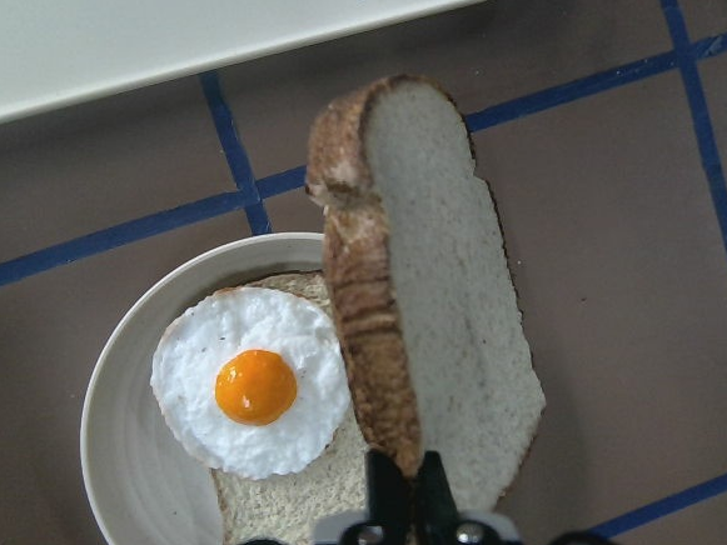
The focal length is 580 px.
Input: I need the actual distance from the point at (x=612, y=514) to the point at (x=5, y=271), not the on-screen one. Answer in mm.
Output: 344 mm
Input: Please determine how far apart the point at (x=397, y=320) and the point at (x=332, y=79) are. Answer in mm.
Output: 185 mm
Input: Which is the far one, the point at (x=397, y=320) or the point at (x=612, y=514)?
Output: The point at (x=612, y=514)
